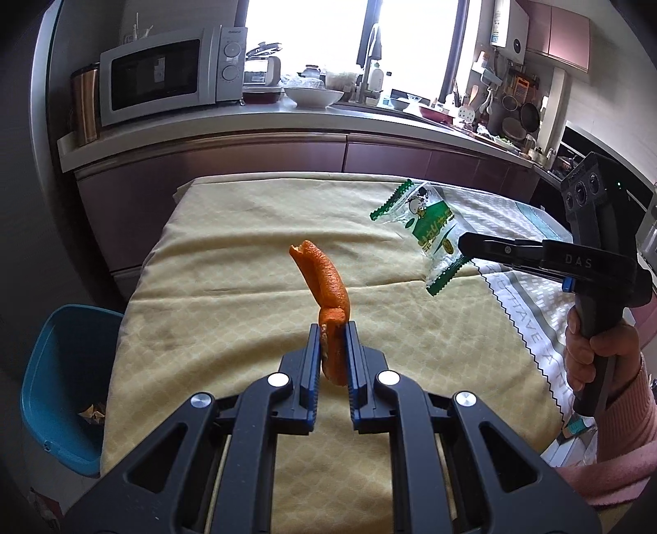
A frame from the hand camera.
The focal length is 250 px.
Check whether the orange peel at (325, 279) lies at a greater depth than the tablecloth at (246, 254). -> No
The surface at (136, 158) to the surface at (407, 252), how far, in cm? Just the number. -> 58.4
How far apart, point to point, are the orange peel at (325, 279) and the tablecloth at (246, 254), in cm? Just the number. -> 13.5
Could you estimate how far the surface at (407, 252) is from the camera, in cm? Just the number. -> 29.2
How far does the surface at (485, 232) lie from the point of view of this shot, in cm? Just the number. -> 37.6
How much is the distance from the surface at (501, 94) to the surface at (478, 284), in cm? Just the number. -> 205.0
